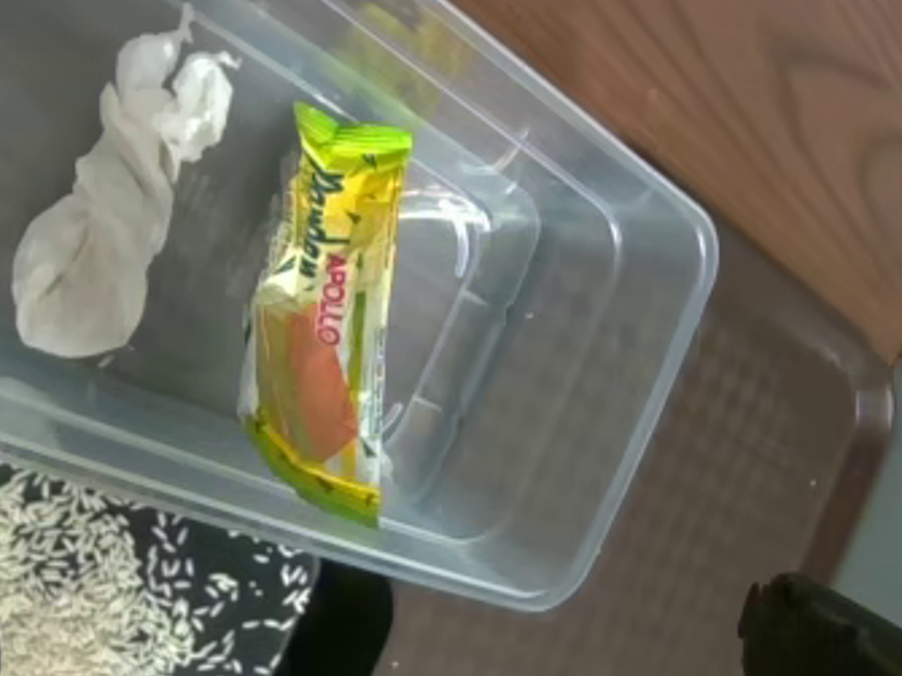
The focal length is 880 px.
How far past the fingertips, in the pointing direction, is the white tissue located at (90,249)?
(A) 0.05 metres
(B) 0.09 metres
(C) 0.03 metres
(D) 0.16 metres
(D) 0.16 metres
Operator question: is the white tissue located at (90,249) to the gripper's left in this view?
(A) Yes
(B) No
(A) Yes
